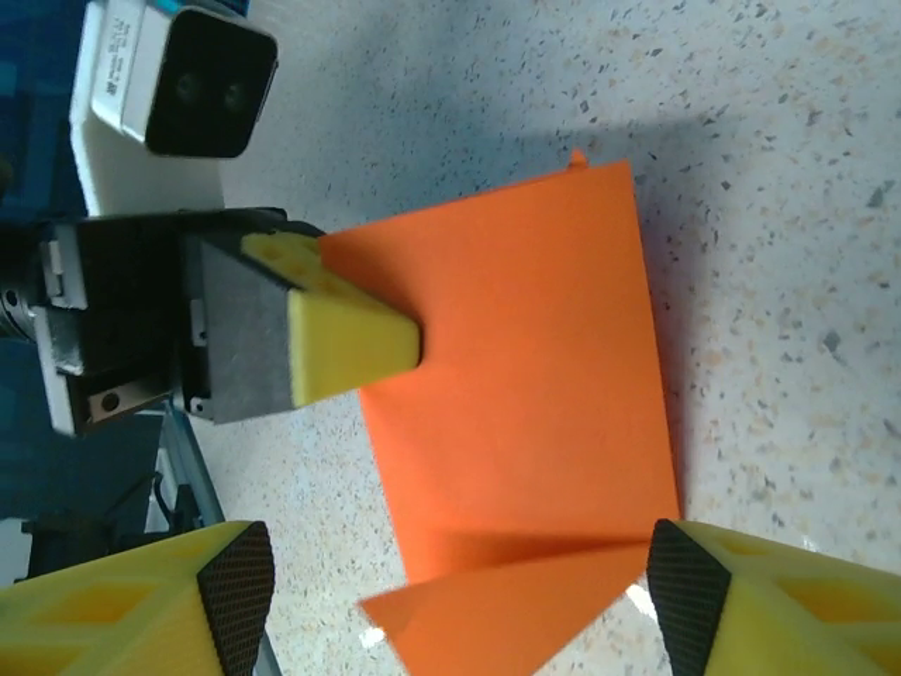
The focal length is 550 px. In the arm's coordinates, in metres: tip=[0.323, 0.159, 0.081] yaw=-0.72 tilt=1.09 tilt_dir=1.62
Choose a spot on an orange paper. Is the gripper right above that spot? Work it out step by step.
Orange paper: at (524, 457)
Spot straight below the gripper: (704, 520)
Offset right in the image ~ -0.037 m
Offset up in the image ~ 0.017 m
Image right, in the arm's axes = (cos(yaw), sin(yaw)) = (cos(-0.72), sin(-0.72)) = (0.752, -0.659)
Image up, in the arm's axes = (-sin(yaw), cos(yaw)) = (0.659, 0.752)
Move = offset right * image right + offset up * image up = -0.037 * (0.752, -0.659) + 0.017 * (0.659, 0.752) = (-0.017, 0.037) m
Target = tip + move = (0.323, 0.159) + (-0.017, 0.037) = (0.306, 0.196) m
Distance to move = sqrt((-0.017)**2 + 0.037**2) = 0.041 m
Lined up (within 0.02 m)? 0.041 >= 0.02, so no
